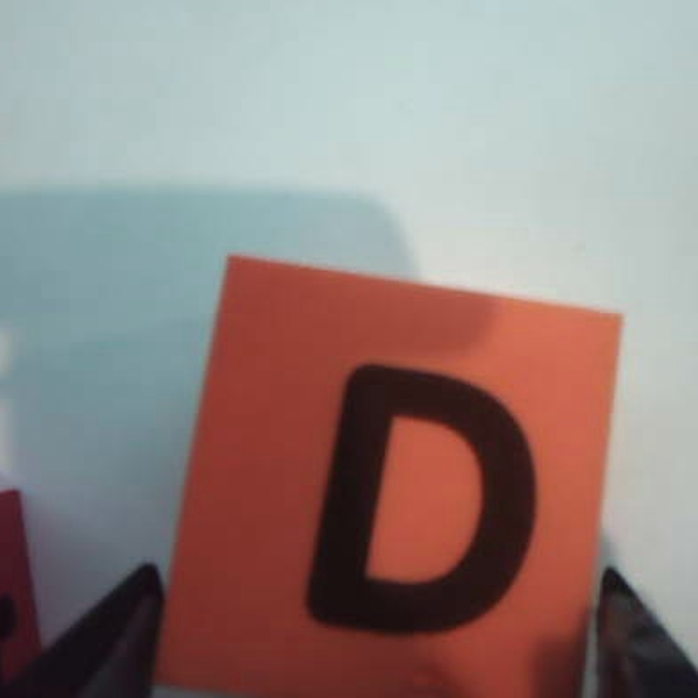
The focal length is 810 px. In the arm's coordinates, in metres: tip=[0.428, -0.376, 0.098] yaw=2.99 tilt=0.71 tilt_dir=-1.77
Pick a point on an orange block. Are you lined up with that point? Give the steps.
Orange block: at (392, 516)
Going straight down, the gripper lands at: (378, 598)
Offset right in the picture ~ 0.001 m
Offset up in the picture ~ 0.009 m
Picture right, in the arm's axes = (cos(yaw), sin(yaw)) = (cos(2.99), sin(2.99)) = (-0.989, 0.151)
Picture up, in the arm's axes = (-sin(yaw), cos(yaw)) = (-0.151, -0.989)
Move = offset right * picture right + offset up * picture up = 0.001 * (-0.989, 0.151) + 0.009 * (-0.151, -0.989) = (-0.002, -0.009) m
Target = tip + move = (0.428, -0.376) + (-0.002, -0.009) = (0.426, -0.385) m
Length of the move = sqrt((-0.002)**2 + (-0.009)**2) = 0.009 m
Lined up (within 0.02 m)? 0.009 < 0.02, so yes
